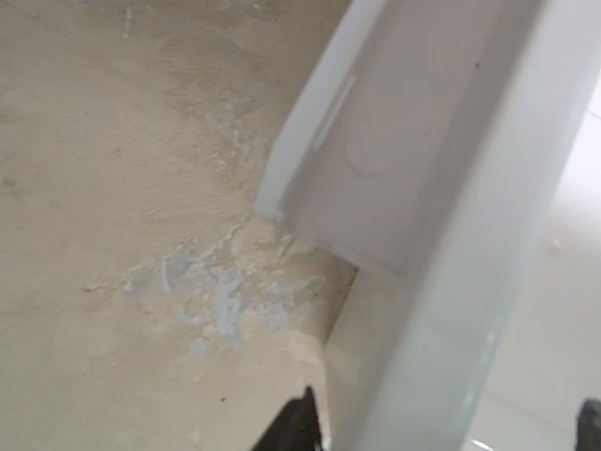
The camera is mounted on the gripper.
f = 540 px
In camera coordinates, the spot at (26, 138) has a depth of 233 mm.
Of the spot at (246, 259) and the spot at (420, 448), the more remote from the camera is the spot at (246, 259).
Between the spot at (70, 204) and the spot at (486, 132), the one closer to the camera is the spot at (486, 132).
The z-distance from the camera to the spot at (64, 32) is 233 mm.
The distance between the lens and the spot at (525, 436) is 244 mm.
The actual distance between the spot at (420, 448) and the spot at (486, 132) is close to 38 mm.
